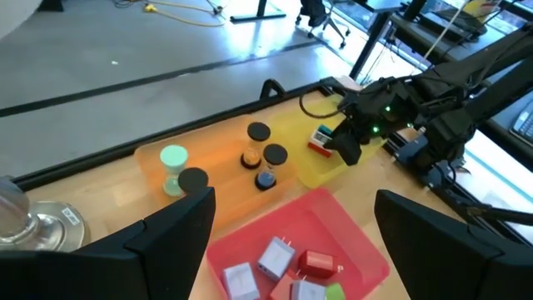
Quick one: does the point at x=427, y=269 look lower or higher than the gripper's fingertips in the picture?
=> lower
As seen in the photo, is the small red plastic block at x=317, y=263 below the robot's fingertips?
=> yes
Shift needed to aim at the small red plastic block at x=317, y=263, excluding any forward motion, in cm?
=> right 6.9 centimetres / down 26.5 centimetres
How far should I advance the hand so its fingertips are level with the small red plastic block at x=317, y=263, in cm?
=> about 25.5 centimetres
